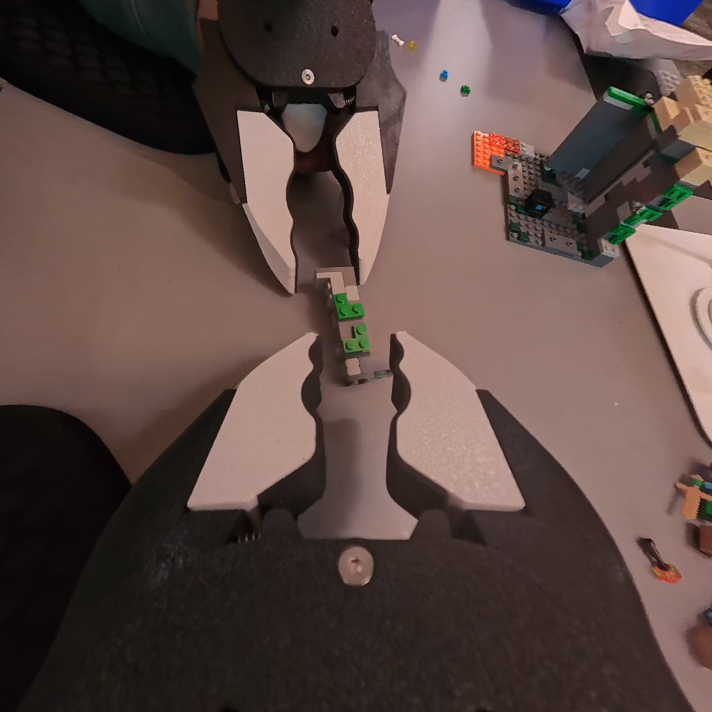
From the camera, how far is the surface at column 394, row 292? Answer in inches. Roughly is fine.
Approximately 9 in.
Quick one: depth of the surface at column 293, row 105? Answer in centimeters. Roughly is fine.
Roughly 17 cm.
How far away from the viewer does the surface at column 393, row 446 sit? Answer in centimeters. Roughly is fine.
The depth is 8 cm.
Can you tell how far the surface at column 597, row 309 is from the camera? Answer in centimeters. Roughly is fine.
The depth is 25 cm.
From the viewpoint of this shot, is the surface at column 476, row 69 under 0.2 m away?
No
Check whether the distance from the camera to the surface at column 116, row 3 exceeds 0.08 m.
Yes
